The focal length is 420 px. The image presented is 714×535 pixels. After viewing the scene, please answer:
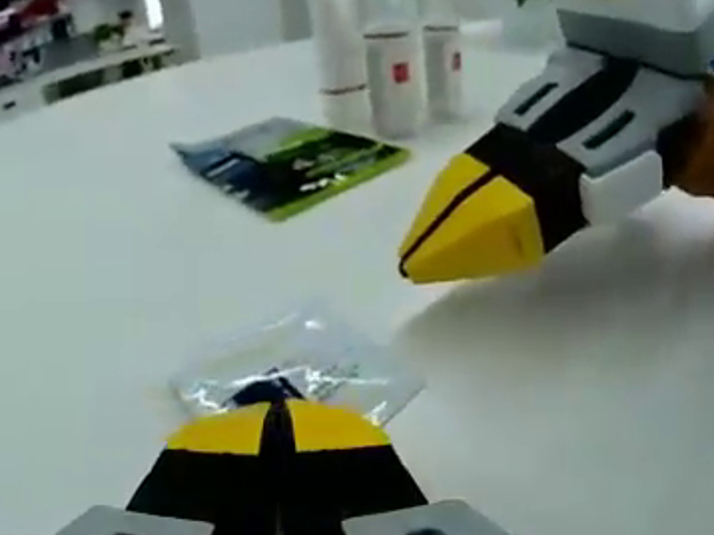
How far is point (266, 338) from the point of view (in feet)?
0.501

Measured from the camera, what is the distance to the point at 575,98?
0.473 feet

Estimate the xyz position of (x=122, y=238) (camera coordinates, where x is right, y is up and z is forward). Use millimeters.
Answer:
(-133, 14, 215)

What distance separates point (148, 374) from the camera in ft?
0.443

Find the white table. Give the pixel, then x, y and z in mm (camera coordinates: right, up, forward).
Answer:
(8, 286), at (-186, -17, 173)

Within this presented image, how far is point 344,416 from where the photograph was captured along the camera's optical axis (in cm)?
10.3

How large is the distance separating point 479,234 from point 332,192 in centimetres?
13.6

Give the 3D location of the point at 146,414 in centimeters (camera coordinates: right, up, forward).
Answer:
(-6.6, -5.1, 12.1)

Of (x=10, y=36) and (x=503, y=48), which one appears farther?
(x=10, y=36)

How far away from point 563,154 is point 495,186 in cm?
2.7

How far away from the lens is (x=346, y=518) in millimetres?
60

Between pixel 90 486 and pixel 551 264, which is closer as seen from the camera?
pixel 90 486

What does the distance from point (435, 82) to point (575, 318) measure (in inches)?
10.42

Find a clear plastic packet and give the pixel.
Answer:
[298,376]

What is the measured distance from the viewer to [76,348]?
14.2 centimetres

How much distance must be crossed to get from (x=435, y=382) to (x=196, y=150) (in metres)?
0.275

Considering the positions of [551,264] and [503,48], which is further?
[503,48]

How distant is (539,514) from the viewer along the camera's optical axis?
9.2 centimetres

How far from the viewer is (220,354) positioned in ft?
0.475
